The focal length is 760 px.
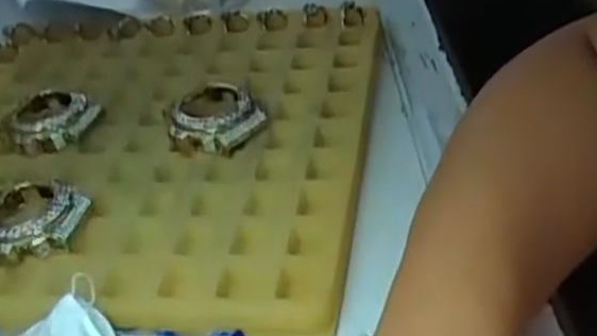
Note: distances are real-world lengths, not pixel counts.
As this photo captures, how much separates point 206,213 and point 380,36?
185mm

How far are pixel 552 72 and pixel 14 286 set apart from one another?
24.9 centimetres

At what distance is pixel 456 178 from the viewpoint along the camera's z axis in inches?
12.51

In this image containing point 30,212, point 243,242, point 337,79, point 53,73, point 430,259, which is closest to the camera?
point 430,259

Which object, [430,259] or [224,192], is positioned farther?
[224,192]

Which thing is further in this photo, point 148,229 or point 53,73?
point 53,73

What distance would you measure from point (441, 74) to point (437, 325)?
0.809 feet

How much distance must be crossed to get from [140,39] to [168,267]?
21.1 centimetres

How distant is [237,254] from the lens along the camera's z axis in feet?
1.070

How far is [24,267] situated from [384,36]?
0.254 meters

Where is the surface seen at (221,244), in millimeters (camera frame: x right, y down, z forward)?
(-33, 33, 331)

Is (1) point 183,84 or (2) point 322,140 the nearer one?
(2) point 322,140

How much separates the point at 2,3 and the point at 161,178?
0.268m

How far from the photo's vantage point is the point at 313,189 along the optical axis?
35.1 centimetres

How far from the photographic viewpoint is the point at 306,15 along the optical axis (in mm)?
469

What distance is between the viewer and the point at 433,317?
216 millimetres

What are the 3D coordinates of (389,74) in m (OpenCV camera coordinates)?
(0.053, -0.054, 0.445)

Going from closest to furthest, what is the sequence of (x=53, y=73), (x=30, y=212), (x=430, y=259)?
(x=430, y=259) → (x=30, y=212) → (x=53, y=73)

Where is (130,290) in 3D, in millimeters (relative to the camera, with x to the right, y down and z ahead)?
(-70, 51, 317)

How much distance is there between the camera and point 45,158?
0.403 m

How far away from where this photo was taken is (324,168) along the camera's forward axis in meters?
0.362

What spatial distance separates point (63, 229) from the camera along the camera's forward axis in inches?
13.39

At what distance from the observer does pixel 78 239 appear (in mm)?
346
